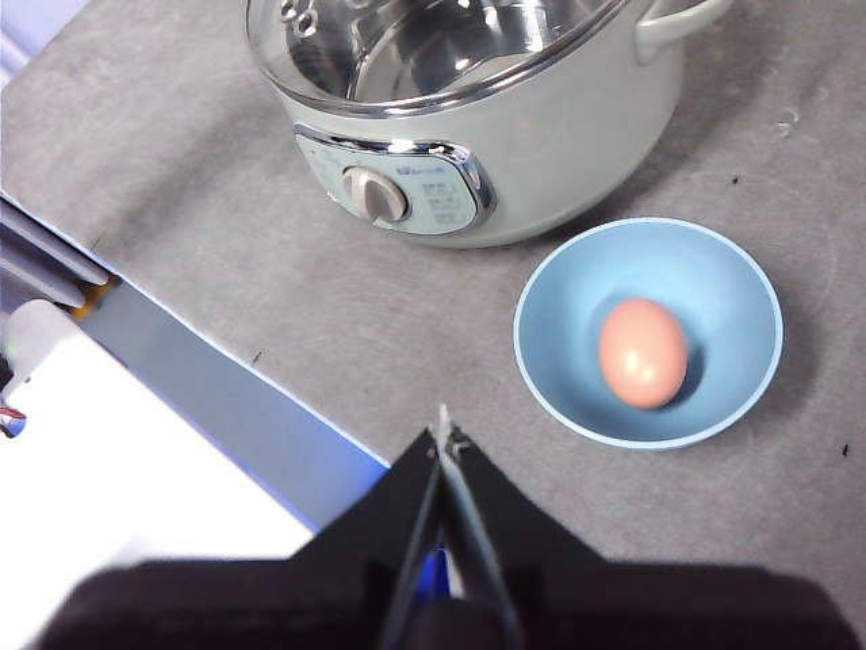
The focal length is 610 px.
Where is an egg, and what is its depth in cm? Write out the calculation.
Pixel: (642, 341)
Endpoints: (642, 298), (642, 408)
Span in pixels = 408 - 298 = 110 px
True span ≈ 5.6 cm
Distance from the camera = focal length * true span / span in pixels = 610 * 5.6 / 110 = 31.1 cm
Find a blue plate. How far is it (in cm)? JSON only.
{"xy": [681, 264], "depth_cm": 32.0}
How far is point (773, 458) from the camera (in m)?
0.30
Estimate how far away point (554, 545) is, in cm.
8.3
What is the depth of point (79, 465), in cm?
42.7
